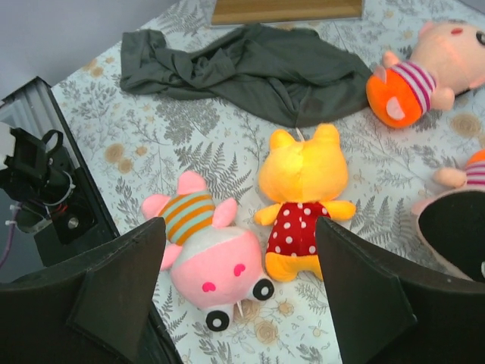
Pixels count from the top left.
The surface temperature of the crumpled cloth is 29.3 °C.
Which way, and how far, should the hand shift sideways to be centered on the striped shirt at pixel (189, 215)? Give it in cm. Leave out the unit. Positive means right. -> -6.9
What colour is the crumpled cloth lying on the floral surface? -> The crumpled cloth is dark grey.
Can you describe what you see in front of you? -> Several plush toys and a crumpled dark cloth lie on a surface with a floral pattern, with two dark gripper fingers in the foreground.
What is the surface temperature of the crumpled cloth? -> 29.3 °C
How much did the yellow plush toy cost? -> I can't tell the yellow plush toy's price from a photo.
